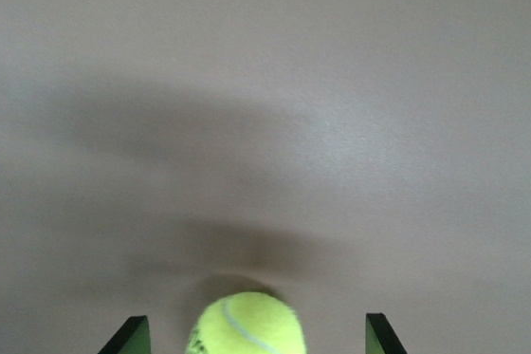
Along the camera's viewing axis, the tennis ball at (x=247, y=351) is 19.0 cm out.
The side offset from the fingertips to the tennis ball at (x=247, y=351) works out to 0.7 cm left.
